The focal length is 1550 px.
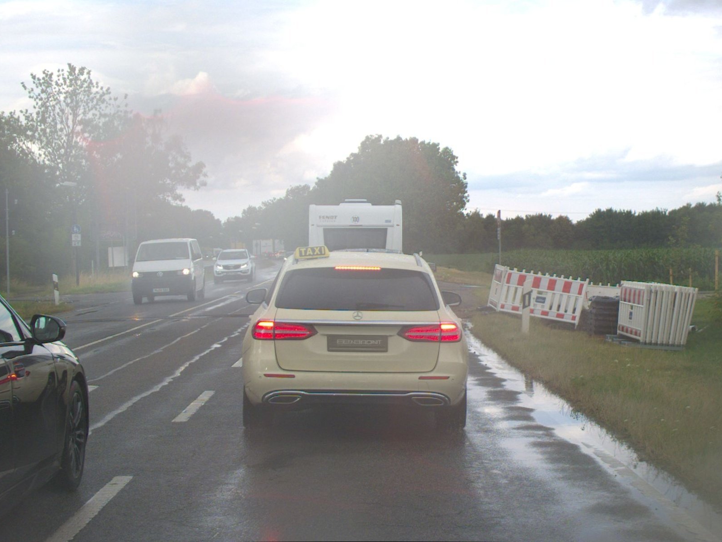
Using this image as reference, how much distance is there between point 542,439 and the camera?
1187 centimetres

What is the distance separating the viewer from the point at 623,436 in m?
12.5

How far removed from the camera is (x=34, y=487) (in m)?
7.78

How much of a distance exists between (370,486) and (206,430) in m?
2.80

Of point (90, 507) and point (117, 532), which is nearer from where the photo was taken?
point (117, 532)

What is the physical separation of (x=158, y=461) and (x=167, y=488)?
1.35 metres

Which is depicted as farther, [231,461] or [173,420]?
[173,420]

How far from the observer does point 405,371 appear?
1171 cm

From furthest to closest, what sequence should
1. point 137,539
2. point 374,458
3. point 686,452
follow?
point 374,458, point 686,452, point 137,539

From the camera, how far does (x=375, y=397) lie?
11.6m

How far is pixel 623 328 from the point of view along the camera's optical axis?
29769 mm

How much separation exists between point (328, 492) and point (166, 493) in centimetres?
101

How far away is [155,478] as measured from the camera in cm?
1022

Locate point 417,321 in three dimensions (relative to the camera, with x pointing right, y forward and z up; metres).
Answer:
(0.43, 11.76, -0.38)

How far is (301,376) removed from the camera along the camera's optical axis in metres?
11.7

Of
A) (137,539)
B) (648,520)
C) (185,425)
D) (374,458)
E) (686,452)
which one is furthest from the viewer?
(185,425)

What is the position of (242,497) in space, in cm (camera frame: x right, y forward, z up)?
(-72, 940, -137)

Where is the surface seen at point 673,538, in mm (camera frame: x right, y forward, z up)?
(1648, 8152, -1398)

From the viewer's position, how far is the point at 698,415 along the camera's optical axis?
40.7ft

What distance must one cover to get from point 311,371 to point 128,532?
3625 millimetres

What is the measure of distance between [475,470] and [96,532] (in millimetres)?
3511

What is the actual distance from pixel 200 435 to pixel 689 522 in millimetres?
4703

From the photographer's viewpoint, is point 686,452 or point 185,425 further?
point 185,425
